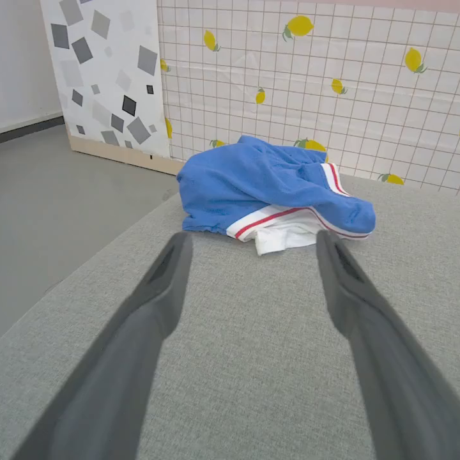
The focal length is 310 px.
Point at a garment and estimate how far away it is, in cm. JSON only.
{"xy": [263, 195], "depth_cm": 32.4}
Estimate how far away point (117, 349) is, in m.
0.065
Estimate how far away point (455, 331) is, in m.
0.239
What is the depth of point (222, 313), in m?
0.258
